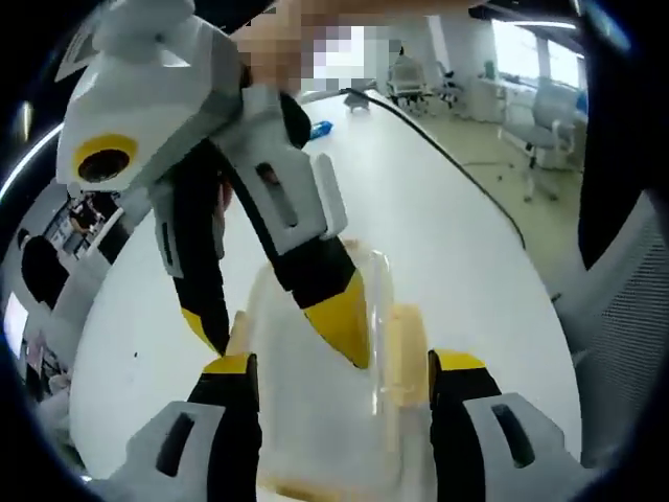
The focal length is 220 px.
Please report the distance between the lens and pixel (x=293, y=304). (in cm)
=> 23.3
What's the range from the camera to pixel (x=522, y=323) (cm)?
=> 14.9
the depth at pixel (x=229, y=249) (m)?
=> 0.335
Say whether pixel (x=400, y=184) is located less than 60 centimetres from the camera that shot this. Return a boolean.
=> True
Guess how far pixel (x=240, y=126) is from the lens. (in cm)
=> 6.5
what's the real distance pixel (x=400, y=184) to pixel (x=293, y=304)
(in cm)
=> 24.9
